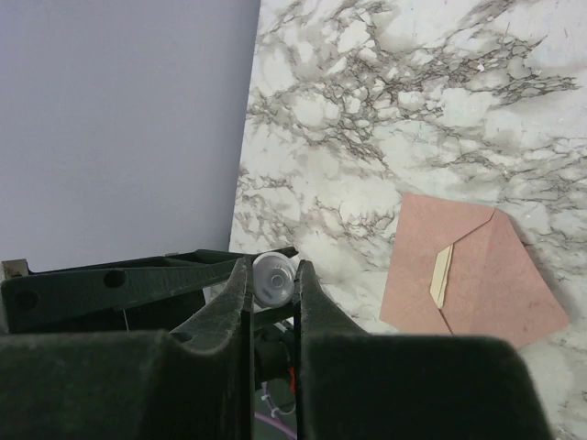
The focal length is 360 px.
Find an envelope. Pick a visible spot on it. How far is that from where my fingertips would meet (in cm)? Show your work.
Where the fingertips would meet: at (282, 269), depth ≈ 14.9 cm
Envelope: at (498, 297), depth ≈ 34.2 cm
Ahead = object depth - fingertip depth = 34.2 - 14.9 = 19.3 cm
Right of the fingertips ≈ 20.0 cm
Down from the fingertips ≈ 5.2 cm
Total distance = √(ahead² + right² + down²) = √(19.3² + 20.0² + 5.2²) = 28.3 cm
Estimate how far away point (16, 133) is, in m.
0.549
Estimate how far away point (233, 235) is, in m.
0.763
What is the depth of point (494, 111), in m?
0.356
